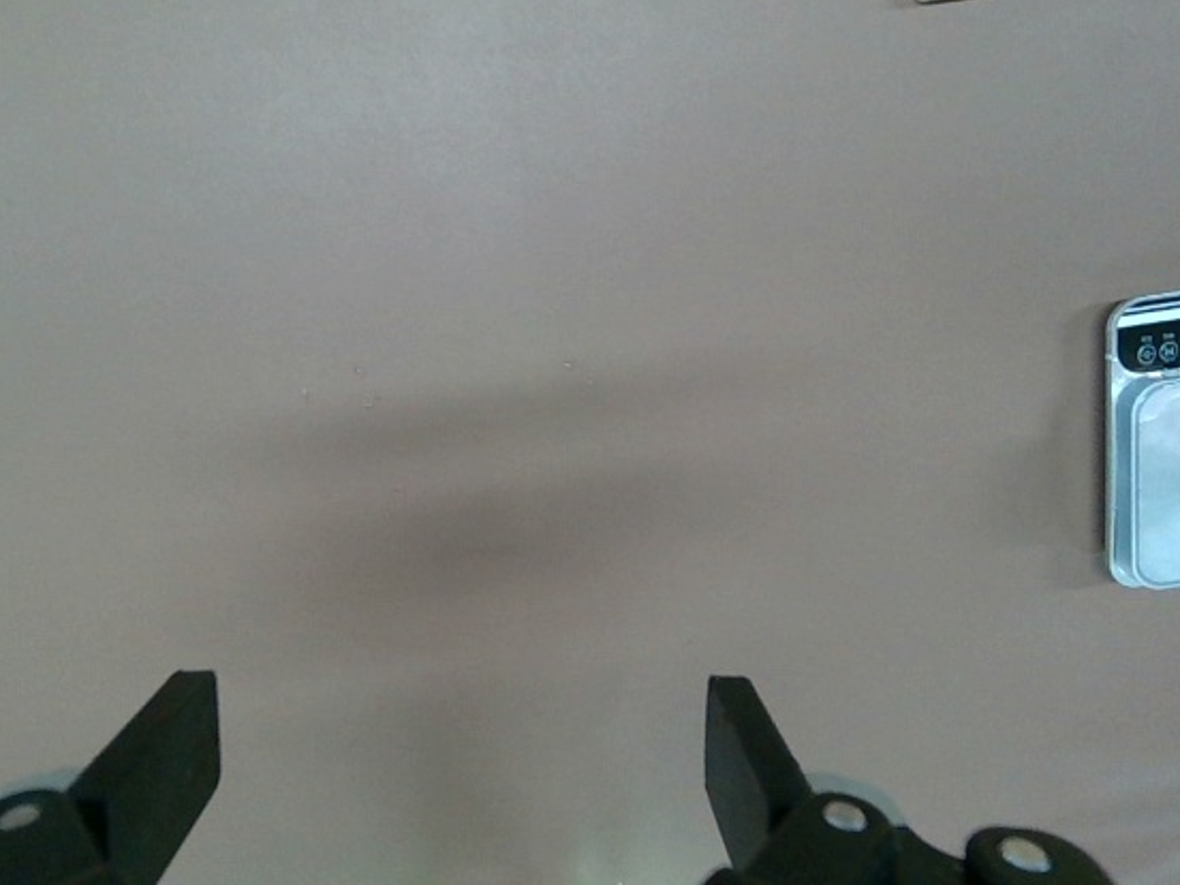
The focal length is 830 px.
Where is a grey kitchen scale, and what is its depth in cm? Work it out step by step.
Location: (1149, 338)
Endpoints: (1150, 298), (1150, 586)
Span in pixels = 586 - 298 = 288 px
Real span ≈ 19.6 cm
Distance from the camera = focal length × real span / span in pixels = 830 × 19.6 / 288 = 56.5 cm
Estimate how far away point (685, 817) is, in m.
0.622
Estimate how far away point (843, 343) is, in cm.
54.9
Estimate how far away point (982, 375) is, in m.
0.557
